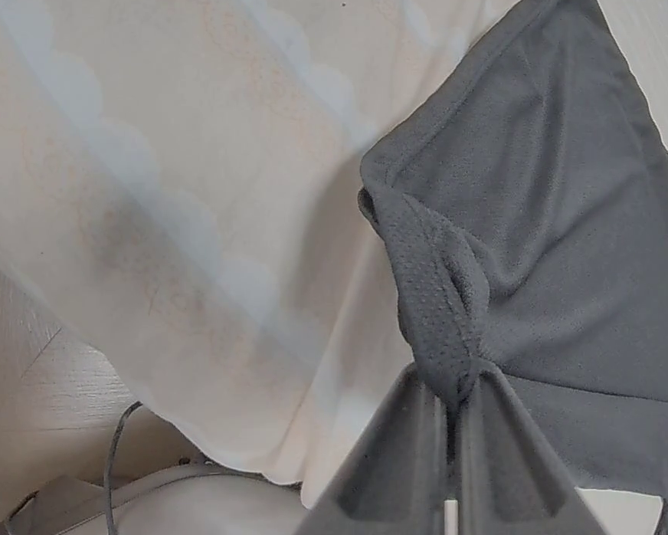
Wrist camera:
camera-to-point <324, 244> distance: 0.155 meters
depth reading for point <584, 85>: 0.239 meters
distance from camera to point <140, 169>: 0.125 meters
real distance point <528, 361> to point <584, 85>: 0.210 meters
depth of point <528, 361>: 0.199 meters
depth to point <417, 116>: 0.166 meters
